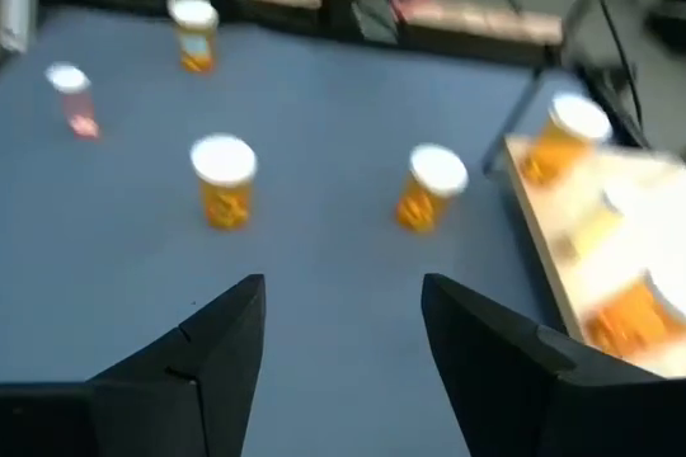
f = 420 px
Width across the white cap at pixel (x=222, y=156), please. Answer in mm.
Roughly 46mm.

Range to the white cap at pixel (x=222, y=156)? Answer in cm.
Roughly 31cm.

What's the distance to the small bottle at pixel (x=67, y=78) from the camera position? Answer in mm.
Roughly 352mm.

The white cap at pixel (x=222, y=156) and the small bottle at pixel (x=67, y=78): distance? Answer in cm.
Roughly 17cm.

